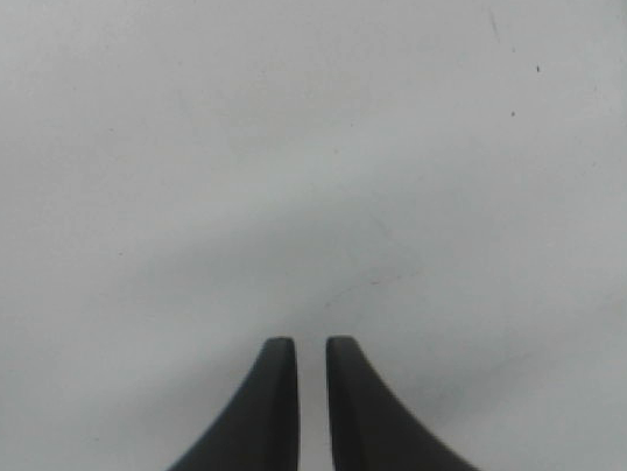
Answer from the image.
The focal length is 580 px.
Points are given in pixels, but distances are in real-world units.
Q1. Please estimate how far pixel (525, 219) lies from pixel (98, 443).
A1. Around 198 millimetres.

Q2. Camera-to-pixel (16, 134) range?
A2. Its depth is about 194 millimetres.

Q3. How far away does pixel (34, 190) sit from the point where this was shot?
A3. Roughly 199 millimetres from the viewpoint.

